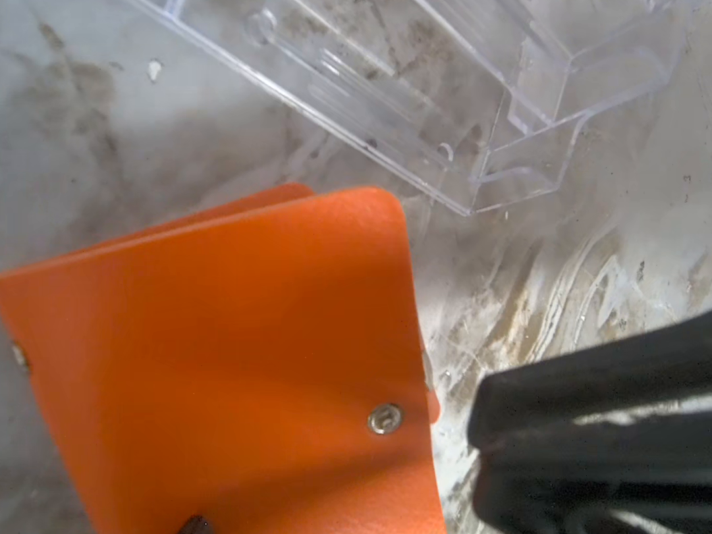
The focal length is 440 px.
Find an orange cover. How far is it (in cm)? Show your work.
Position in the image: (218, 340)
Edge pixels: (78, 492), (424, 385)
Size in the image = sqrt((424 - 78)^2 + (492 - 385)^2) = 362 px
Physical size ≈ 7.3 cm
Distance from the camera = focal length * physical size / size in the image = 440 * 7.3 / 362 = 8.9 cm
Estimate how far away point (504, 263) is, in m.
0.16
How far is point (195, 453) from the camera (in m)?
0.09
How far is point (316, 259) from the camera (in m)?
0.09
